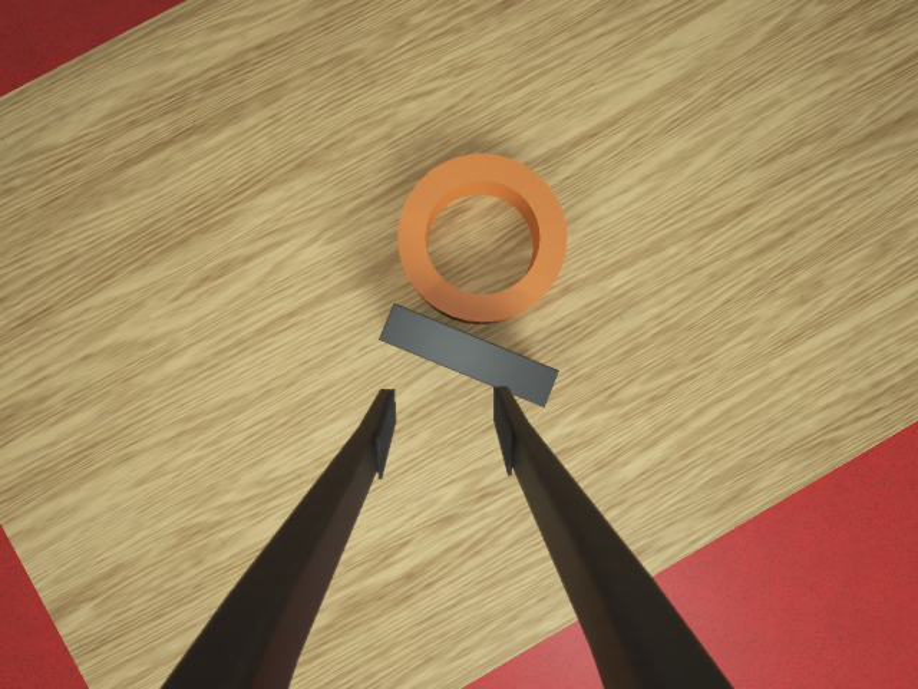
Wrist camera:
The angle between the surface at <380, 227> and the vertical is 90°.
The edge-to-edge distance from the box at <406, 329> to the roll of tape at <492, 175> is 8 millimeters.
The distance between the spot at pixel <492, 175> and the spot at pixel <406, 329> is 122 millimeters.
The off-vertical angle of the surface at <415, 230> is 90°.
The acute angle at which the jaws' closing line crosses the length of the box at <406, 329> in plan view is 23°.
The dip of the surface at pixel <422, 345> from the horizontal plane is 0°.
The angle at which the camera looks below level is 88°.
